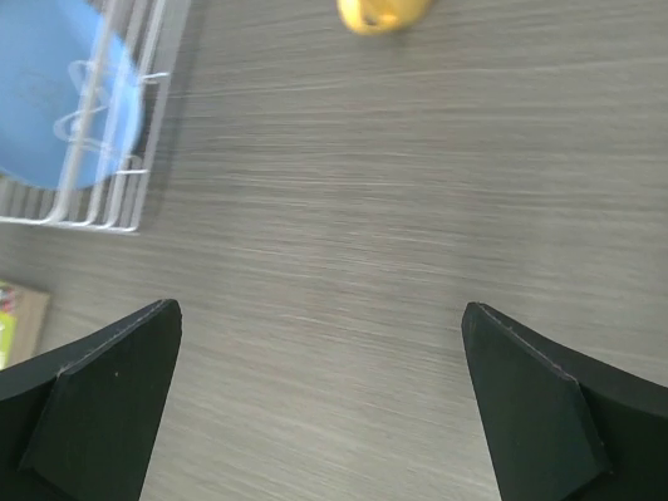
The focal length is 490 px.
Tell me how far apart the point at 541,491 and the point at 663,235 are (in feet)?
0.888

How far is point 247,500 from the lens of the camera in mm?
398

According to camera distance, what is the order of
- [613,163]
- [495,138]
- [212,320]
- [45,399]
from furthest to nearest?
[212,320] > [495,138] > [613,163] > [45,399]

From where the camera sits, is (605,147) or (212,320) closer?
(605,147)

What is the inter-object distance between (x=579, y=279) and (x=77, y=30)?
53.7cm

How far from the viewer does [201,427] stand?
43.4 cm

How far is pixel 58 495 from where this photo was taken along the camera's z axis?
0.082 m

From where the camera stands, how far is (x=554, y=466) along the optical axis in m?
0.090

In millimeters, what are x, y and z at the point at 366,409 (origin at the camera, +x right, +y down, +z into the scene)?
(24, 120, 369)

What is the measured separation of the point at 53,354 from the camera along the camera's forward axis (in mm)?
94

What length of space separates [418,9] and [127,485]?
0.400 metres

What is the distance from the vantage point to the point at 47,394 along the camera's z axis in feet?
0.258

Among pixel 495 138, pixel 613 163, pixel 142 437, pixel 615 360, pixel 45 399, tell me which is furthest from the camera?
pixel 495 138

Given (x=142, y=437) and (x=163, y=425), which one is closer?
(x=142, y=437)

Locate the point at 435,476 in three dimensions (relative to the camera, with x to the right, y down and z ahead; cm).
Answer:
(6.9, 15.5, 33.7)

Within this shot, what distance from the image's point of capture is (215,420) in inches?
16.87

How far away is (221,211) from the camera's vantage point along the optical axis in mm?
474

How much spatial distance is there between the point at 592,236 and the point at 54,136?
49.7 centimetres

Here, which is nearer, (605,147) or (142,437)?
(142,437)

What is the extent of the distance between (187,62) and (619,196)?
44.7 cm

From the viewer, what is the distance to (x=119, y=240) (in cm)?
53.3

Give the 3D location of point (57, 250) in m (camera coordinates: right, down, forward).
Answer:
(-0.332, 0.000, 0.581)

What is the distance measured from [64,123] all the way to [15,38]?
0.090 m
